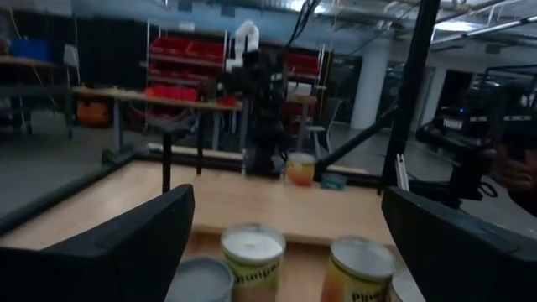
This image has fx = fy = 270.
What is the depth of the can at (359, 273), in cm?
24.9
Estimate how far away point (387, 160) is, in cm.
75.5
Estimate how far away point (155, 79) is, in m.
3.480
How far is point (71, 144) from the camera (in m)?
3.462
